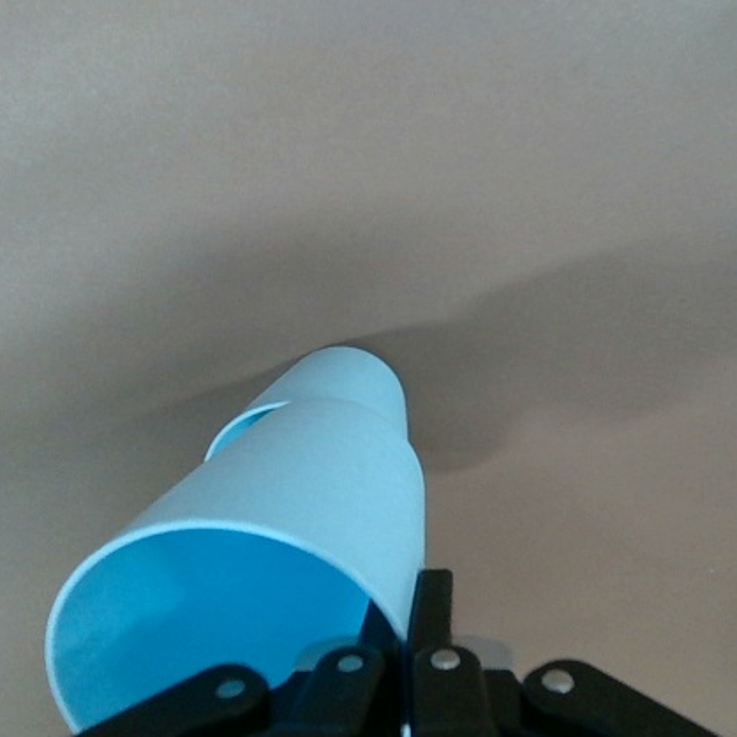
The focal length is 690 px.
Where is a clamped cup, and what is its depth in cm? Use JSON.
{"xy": [256, 591], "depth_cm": 19.5}
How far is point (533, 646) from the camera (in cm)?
36.9
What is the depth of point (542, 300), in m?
0.299
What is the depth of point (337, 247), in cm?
29.2
